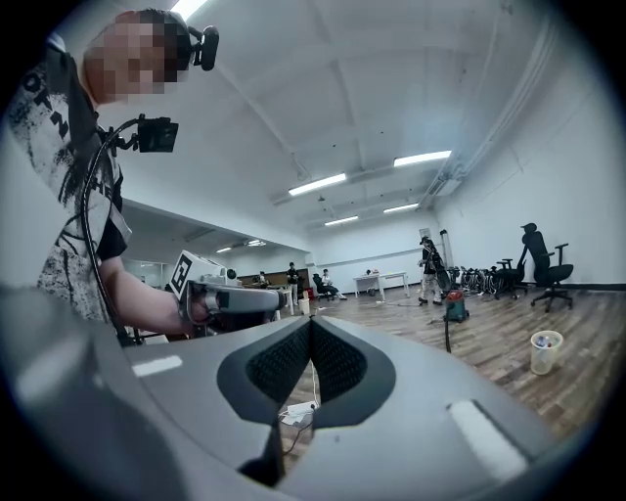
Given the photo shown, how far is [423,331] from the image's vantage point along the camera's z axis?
1.671 metres

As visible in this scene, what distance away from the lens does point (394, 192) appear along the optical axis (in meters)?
4.632

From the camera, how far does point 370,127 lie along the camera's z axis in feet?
7.835

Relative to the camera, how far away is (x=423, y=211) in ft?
17.003

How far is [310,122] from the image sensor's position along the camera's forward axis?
2.279 meters

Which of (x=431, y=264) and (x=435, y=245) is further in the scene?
(x=435, y=245)

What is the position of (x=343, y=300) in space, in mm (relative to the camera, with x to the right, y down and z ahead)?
(1106, 1982, 5033)

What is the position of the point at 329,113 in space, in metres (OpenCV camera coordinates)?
(0.292, -2.367, 2.127)

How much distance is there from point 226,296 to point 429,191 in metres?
5.392

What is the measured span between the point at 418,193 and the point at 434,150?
2042 millimetres

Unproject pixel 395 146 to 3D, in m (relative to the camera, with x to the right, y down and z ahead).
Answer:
(1.928, -2.315, 2.794)

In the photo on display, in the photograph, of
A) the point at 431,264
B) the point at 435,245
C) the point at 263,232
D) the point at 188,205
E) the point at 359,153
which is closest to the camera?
the point at 188,205

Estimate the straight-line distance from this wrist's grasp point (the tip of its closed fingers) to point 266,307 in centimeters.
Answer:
7.1

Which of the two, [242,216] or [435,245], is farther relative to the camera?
[435,245]

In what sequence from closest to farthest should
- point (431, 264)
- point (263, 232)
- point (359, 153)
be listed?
point (431, 264), point (359, 153), point (263, 232)

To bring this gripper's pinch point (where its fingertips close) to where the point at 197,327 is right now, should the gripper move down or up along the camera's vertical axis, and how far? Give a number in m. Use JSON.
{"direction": "down", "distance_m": 0.068}

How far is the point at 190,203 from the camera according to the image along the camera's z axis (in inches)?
81.50

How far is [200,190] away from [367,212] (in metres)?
5.530

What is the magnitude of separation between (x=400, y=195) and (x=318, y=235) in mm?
3659

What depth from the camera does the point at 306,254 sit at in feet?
20.477

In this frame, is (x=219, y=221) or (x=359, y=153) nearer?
(x=219, y=221)

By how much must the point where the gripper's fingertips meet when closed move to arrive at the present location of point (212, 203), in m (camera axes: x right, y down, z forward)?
(-1.948, -0.883, 2.398)

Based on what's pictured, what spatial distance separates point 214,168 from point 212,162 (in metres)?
0.144

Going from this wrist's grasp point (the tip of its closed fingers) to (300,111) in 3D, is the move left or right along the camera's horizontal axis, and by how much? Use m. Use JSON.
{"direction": "left", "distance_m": 0.203}

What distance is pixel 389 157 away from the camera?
3130mm

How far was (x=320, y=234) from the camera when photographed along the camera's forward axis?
642.5 cm

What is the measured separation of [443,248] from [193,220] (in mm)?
7611
